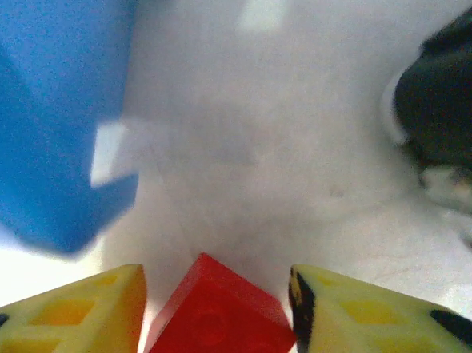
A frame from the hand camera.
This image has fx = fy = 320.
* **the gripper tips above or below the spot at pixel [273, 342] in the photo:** above
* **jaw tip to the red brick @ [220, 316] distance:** 1.7 cm
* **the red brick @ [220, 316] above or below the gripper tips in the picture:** below
